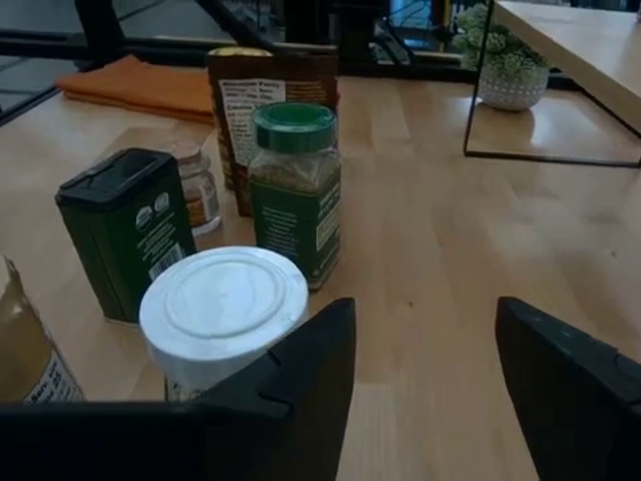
fingertip proximity the white-lidded jar or the squarish dark tin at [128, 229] ... the white-lidded jar
wrist-cam end effector alignment to the green screw cap ... left 59 millimetres; up 32 millimetres
axial distance tip to the green screw cap ... 134 millimetres
